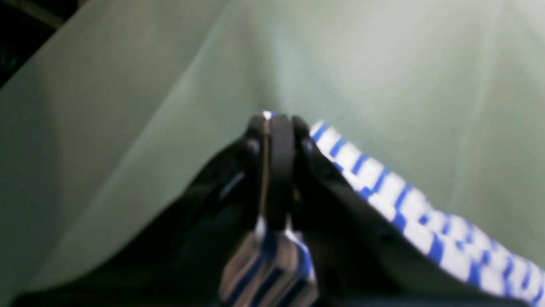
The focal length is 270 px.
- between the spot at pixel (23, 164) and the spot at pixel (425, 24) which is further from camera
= spot at pixel (425, 24)
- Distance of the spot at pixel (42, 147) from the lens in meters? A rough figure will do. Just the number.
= 0.18
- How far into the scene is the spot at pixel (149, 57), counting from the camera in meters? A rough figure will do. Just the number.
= 0.21
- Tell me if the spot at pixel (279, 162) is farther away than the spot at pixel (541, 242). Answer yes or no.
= No.
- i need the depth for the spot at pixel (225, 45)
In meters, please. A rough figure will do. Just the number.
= 0.23
